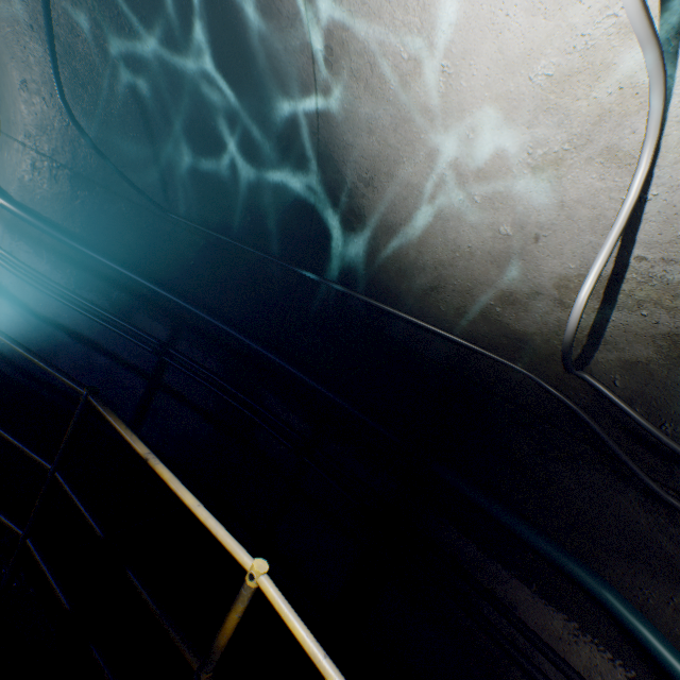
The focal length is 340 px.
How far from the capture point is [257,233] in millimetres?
2918

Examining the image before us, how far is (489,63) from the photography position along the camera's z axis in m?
1.50

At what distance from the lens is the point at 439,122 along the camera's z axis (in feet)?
5.90

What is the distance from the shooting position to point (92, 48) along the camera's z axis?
265 cm

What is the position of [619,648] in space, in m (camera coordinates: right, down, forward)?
(1.42, 1.57, 1.73)

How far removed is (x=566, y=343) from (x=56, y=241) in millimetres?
4427

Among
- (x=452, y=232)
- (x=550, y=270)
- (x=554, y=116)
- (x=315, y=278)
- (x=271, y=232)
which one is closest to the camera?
(x=554, y=116)

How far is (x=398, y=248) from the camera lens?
7.64 ft

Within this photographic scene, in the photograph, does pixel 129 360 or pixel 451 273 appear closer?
pixel 451 273

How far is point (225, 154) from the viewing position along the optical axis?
2.72m

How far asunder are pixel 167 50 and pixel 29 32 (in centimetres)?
149

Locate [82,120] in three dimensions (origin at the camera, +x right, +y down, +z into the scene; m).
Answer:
(-2.30, -1.96, 3.03)

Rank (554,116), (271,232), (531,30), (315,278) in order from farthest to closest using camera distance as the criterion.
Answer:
(271,232)
(315,278)
(554,116)
(531,30)

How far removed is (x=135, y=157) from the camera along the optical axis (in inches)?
120

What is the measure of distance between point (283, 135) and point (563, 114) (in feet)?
5.74

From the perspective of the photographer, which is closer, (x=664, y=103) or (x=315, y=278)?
(x=664, y=103)

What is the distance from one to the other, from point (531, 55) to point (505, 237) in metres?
0.79

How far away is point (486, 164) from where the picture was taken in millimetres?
1776

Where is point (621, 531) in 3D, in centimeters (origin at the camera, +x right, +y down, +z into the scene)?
(147, 100, 177)

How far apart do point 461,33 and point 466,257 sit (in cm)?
106

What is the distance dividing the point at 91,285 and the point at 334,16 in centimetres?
317

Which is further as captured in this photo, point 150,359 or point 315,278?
point 150,359

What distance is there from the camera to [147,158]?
302cm
